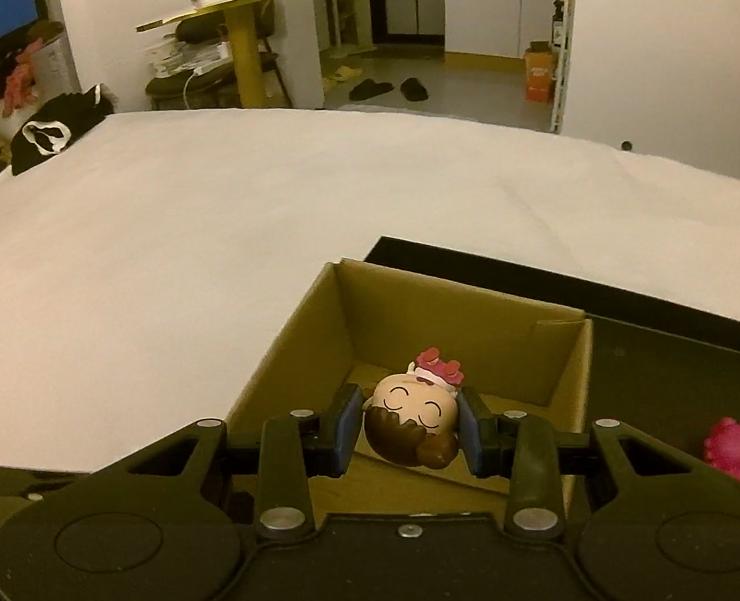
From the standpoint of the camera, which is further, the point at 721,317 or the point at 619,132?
the point at 619,132

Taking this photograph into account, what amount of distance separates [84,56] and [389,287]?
1707 mm

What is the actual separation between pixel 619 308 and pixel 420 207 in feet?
0.78

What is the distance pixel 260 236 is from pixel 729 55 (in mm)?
1473

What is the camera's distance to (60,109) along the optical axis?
2.674ft

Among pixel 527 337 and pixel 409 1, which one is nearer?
pixel 527 337

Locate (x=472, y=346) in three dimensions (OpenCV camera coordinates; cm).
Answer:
(5.9, 2.7, 24.4)

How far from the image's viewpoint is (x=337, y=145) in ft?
1.92

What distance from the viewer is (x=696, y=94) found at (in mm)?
984

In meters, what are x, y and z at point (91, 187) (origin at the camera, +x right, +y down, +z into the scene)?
(-0.483, -0.188, 0.609)

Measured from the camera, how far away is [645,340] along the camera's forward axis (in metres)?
0.28

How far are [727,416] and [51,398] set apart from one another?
53.9 centimetres

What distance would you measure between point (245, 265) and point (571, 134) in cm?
134.2

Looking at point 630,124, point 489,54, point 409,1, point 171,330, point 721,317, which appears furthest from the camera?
point 409,1

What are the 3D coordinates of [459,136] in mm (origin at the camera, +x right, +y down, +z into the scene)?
(125, -233, 574)

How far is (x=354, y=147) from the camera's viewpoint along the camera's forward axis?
57.6 centimetres

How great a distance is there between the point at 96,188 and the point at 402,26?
2779mm

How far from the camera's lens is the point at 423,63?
2291mm

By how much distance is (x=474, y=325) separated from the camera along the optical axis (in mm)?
232

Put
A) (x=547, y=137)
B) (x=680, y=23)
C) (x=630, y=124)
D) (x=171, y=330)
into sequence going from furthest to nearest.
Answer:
(x=630, y=124), (x=680, y=23), (x=547, y=137), (x=171, y=330)

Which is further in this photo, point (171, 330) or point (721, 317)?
point (171, 330)

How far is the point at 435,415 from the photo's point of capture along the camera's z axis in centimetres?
11.7

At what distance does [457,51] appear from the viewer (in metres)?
2.23
